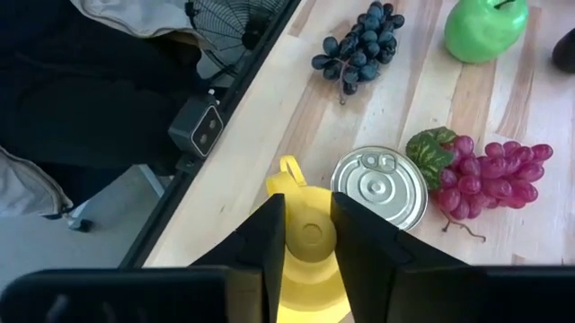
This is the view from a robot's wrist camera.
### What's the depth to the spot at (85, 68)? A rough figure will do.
0.51 m

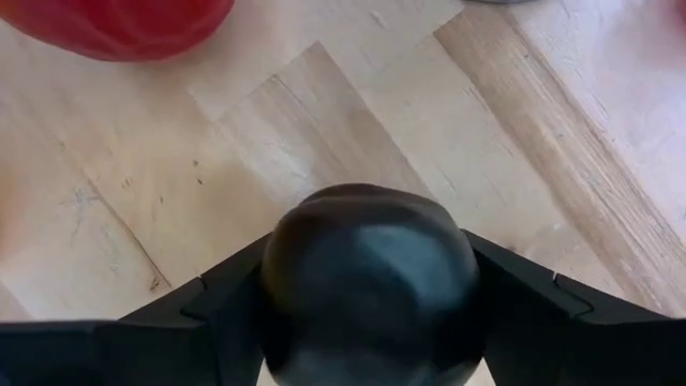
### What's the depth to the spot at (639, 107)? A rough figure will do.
0.11 m

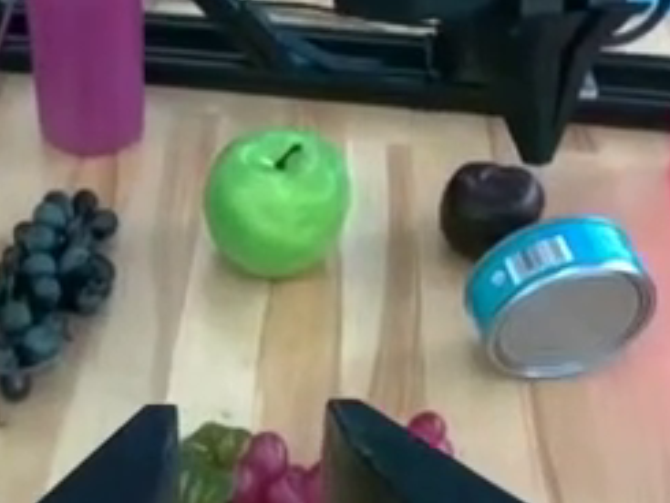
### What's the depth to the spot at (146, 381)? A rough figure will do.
0.44 m

